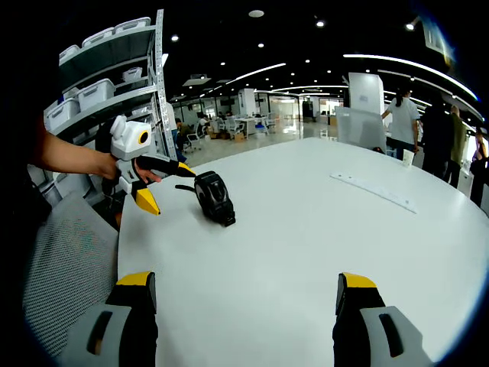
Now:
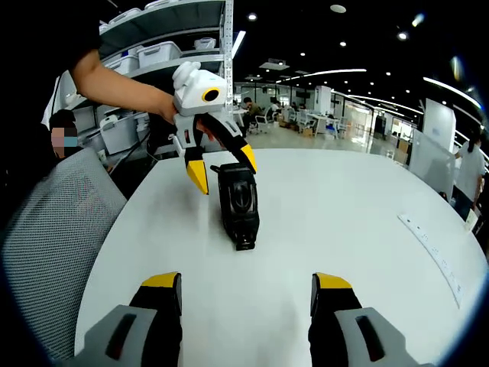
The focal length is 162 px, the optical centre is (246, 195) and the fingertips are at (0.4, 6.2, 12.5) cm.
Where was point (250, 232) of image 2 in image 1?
[229, 213]
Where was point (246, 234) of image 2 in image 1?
[227, 215]
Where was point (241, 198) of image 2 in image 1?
[219, 190]
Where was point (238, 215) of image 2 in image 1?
[218, 203]
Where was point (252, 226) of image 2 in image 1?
[229, 209]
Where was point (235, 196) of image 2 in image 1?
[215, 191]
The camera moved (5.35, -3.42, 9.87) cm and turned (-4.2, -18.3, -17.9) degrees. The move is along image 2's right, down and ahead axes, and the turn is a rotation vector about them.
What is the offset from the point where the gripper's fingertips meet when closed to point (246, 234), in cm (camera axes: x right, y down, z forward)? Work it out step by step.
Match in image 1: (227, 215)
Lens distortion: small
Without the rotation = (227, 215) rotated by (4.2, 18.3, 17.9) degrees = (275, 205)
Shift in x = 275 - 246 = 29 px
Pixels from centre = 275 - 246 = 29 px
Depth = (focal length * move right - pixels from centre * move ahead) / shift = (162 * 5.35 - 29 * 9.87) / 29 = (866.7 - 286.23) / 29 = 580.47 / 29 = 20.0 cm
Right of the camera = (x - centre x) * depth / focal length = (246 - 246) * 20.0 / 162 = 0.0 cm
Down from the camera = (y - centre y) * depth / focal length = (234 - 195) * 20.0 / 162 = 4.8 cm
Offset = (right, down, depth) - fingertips = (0.0, 4.8, 20.0) - (0.4, 6.2, 12.5) = (-0.4, -1.4, 7.5) cm
Would the fingertips close on that exact spot? no
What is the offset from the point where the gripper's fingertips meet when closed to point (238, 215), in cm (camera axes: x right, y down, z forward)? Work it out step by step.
Match in image 1: (218, 203)
Lens distortion: small
Without the rotation = (218, 203) rotated by (4.2, 18.3, 17.9) degrees = (270, 190)
Shift in x = 270 - 238 = 32 px
Pixels from centre = 270 - 246 = 24 px
Depth = (focal length * move right - pixels from centre * move ahead) / shift = (162 * 5.35 - 24 * 9.87) / 32 = (866.7 - 236.88) / 32 = 629.82 / 32 = 19.7 cm
Right of the camera = (x - centre x) * depth / focal length = (238 - 246) * 19.7 / 162 = -1.0 cm
Down from the camera = (y - centre y) * depth / focal length = (215 - 195) * 19.7 / 162 = 2.4 cm
Offset = (right, down, depth) - fingertips = (-1.0, 2.4, 19.7) - (0.4, 6.2, 12.5) = (-1.4, -3.8, 7.2) cm
Would the fingertips close on that exact spot? no
